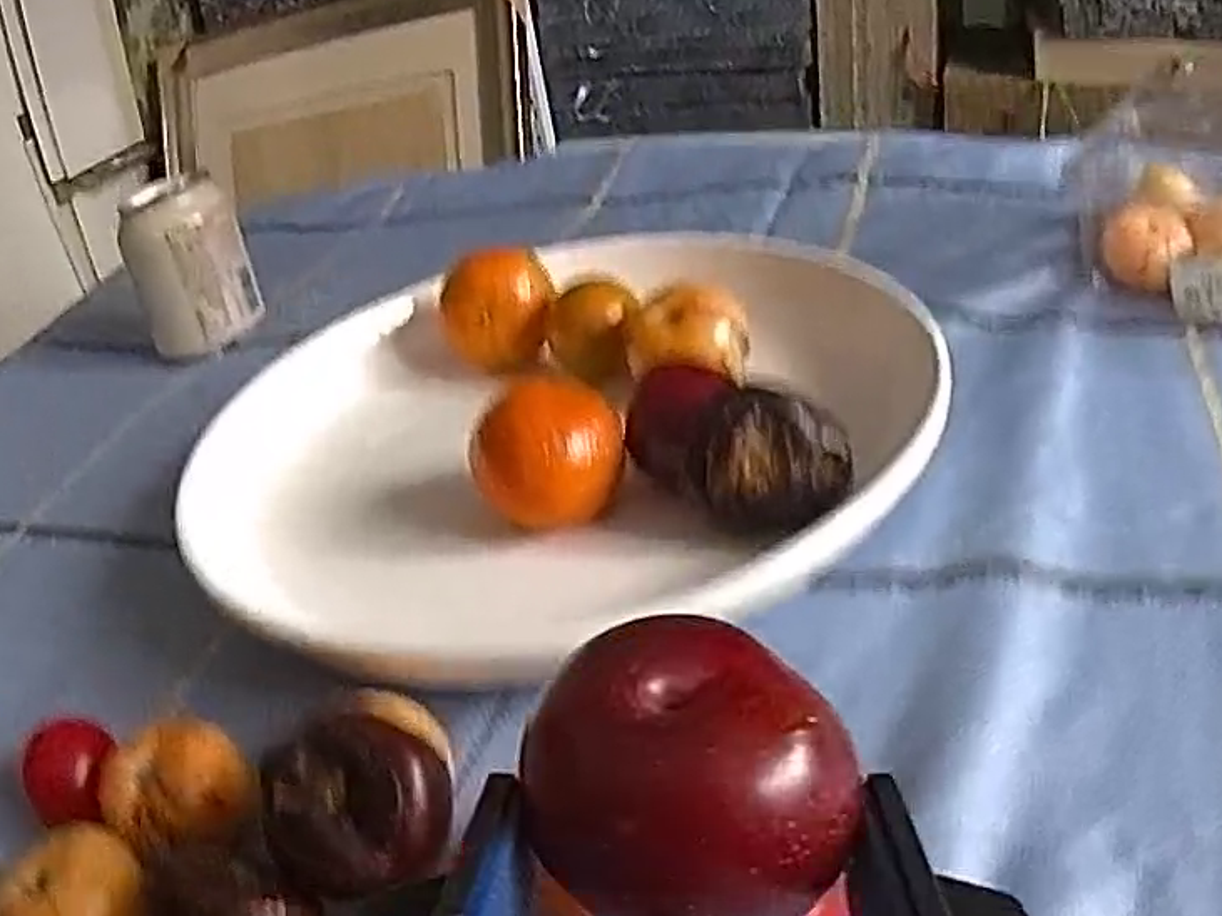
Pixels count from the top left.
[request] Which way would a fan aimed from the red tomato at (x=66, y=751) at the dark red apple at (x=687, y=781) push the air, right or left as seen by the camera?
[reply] right
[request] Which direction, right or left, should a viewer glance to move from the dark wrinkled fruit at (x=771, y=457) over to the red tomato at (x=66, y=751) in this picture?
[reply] left
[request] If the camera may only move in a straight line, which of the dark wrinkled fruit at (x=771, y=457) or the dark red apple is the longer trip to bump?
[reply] the dark wrinkled fruit
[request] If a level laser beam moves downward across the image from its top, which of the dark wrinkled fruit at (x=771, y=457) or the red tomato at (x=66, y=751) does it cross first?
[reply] the dark wrinkled fruit
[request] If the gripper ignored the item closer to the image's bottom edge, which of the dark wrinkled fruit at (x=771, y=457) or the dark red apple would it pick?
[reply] the dark wrinkled fruit
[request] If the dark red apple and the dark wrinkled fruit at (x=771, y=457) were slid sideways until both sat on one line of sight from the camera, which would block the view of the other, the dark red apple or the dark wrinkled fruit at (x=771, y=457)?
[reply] the dark red apple
